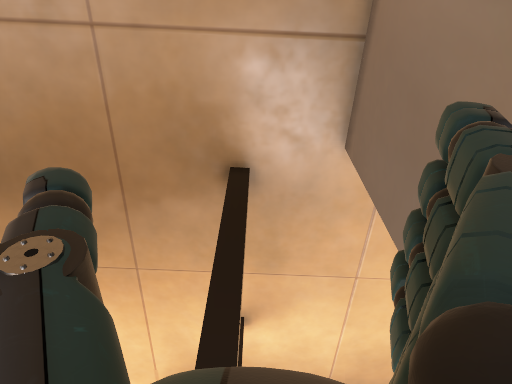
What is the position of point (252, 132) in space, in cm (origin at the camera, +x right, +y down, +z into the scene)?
(-0.7, -12.6, 72.0)

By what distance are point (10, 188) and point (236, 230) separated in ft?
1.96

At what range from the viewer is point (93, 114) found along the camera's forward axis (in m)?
0.70

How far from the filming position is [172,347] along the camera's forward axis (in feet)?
3.61

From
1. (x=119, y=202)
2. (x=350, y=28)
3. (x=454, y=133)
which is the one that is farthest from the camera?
(x=119, y=202)

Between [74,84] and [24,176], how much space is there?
0.27 meters

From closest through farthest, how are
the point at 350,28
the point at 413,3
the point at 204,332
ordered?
1. the point at 204,332
2. the point at 413,3
3. the point at 350,28

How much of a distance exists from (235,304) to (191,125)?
41.3cm

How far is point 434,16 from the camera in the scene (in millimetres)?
379

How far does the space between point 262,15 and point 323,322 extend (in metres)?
0.85

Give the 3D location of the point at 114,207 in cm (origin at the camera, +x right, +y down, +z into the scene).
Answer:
(-34.2, 3.8, 82.3)

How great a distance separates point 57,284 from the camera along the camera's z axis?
0.323ft

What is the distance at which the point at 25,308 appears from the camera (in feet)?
0.29

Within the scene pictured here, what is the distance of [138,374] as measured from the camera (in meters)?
1.18

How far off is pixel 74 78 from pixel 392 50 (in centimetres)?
58.1

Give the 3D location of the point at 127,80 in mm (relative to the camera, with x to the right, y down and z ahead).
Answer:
(-252, -219, 668)

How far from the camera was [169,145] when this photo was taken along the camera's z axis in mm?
738

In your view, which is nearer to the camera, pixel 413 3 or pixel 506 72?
pixel 506 72

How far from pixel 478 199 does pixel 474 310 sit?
35 millimetres

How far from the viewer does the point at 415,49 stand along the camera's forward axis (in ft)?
1.39

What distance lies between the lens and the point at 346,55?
0.64 m

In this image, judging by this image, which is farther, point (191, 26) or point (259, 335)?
point (259, 335)

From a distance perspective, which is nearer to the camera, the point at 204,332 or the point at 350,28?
the point at 204,332
